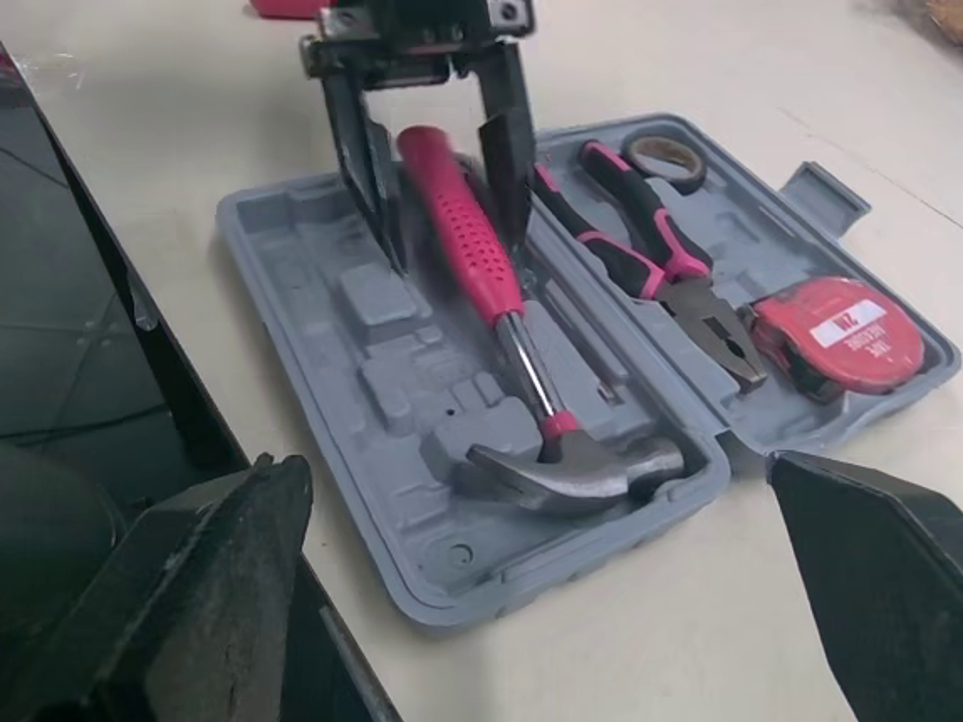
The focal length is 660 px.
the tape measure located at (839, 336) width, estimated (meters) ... 0.064
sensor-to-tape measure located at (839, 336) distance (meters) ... 0.260
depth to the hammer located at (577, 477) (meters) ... 0.205
